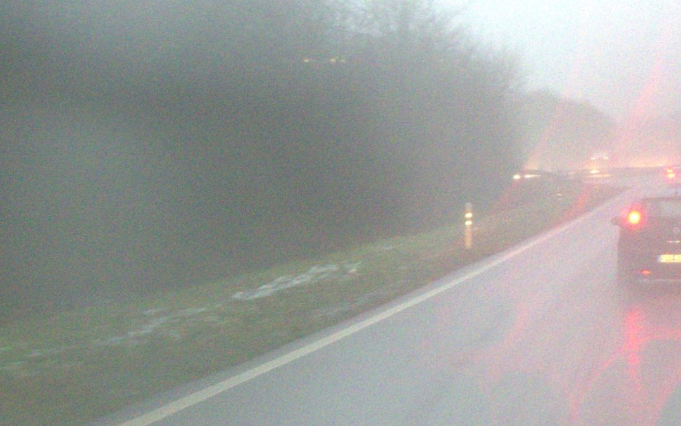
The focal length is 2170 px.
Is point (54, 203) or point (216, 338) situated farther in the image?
point (54, 203)

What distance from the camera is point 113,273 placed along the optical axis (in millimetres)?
36673

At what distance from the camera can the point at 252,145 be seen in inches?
1803

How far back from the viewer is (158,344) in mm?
23129

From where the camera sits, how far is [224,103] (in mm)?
45338

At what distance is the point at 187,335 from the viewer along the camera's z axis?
2352 cm

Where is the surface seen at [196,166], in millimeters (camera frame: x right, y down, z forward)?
(-2902, -925, 43745)

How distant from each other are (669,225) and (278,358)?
11.0 m

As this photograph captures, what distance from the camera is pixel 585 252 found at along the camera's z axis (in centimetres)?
2976

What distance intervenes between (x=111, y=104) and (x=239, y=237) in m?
10.8

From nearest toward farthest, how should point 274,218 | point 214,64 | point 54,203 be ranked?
point 54,203 < point 214,64 < point 274,218

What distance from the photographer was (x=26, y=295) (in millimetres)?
31987

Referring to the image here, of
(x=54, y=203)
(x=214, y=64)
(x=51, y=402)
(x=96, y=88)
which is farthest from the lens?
(x=214, y=64)

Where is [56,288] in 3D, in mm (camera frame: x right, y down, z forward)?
(-4323, 1134, 33098)

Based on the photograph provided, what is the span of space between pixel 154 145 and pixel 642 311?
12.0 m

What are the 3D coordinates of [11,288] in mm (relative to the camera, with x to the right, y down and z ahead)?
(-4849, 1115, 32188)

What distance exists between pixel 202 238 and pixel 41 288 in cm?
1330

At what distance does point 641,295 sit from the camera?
29.5 meters

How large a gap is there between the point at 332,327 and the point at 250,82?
22219 mm

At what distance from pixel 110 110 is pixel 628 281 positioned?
12.2 meters

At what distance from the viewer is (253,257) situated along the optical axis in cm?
4703

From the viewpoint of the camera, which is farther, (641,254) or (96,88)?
(96,88)

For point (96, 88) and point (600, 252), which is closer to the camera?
point (600, 252)
